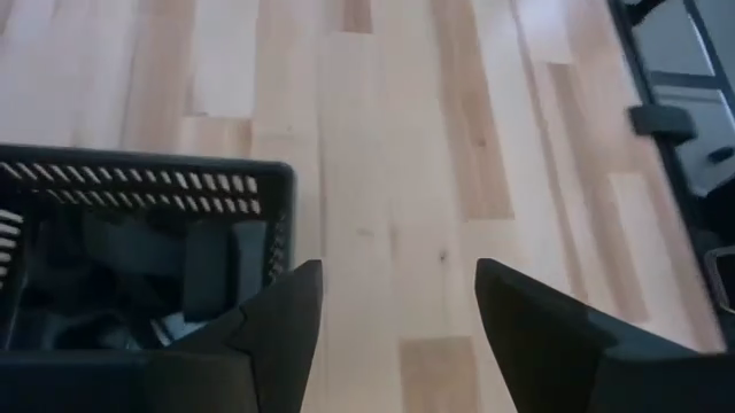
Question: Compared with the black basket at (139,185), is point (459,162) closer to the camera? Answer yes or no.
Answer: no

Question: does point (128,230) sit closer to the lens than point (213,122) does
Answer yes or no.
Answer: yes

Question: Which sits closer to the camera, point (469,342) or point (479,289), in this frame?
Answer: point (479,289)

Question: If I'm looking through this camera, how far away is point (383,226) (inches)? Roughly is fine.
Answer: 10

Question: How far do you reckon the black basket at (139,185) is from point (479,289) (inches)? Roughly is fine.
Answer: 7

